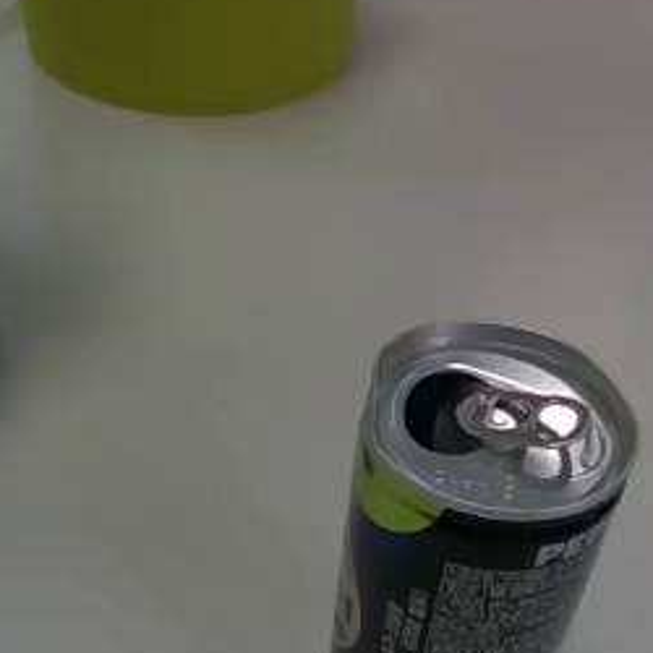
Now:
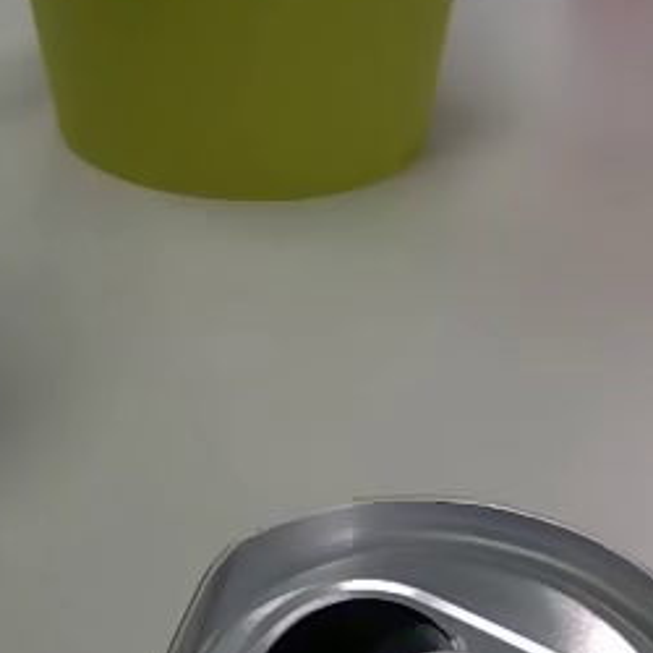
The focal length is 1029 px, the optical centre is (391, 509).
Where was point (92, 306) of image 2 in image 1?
[113, 214]
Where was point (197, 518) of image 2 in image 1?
[239, 369]
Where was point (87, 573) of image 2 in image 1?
[172, 412]
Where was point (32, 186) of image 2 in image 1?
[29, 111]
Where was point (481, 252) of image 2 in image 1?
[408, 149]
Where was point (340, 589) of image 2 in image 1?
[436, 367]
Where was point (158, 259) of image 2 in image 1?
[153, 171]
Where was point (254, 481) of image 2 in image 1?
[273, 341]
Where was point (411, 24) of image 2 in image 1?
out of view
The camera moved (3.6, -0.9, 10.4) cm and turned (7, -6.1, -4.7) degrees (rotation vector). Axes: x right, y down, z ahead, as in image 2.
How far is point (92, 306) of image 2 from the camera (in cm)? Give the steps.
In image 1: (113, 214)
Lens distortion: small
Without the rotation = (113, 214) rotated by (-7, 6.1, 4.7) degrees = (252, 335)
Parallax in x = 252 - 92 = 160 px
Pixels from centre = 252 - 391 = -139 px
Depth = (focal length * move right - pixels from centre * move ahead) / parallax = (1029 * 3.6 - (-139) * 10.4) / 160 = (3704.4 - (-1445.6)) / 160 = 5150 / 160 = 32.2 cm
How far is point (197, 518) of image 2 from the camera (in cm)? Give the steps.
In image 1: (239, 369)
Lens distortion: small
Without the rotation = (239, 369) rotated by (-7, 6.1, 4.7) degrees = (357, 489)
Parallax in x = 357 - 197 = 160 px
Pixels from centre = 357 - 391 = -34 px
Depth = (focal length * move right - pixels from centre * move ahead) / parallax = (1029 * 3.6 - (-34) * 10.4) / 160 = (3704.4 - (-353.6)) / 160 = 4058 / 160 = 25.4 cm
